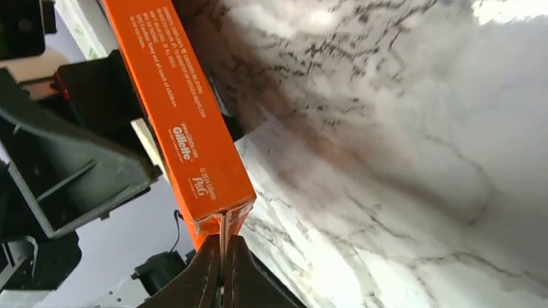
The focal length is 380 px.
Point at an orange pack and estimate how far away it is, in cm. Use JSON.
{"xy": [206, 172], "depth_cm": 13.5}
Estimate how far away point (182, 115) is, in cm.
14.0
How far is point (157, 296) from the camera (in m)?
0.086
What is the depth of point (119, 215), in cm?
81.9
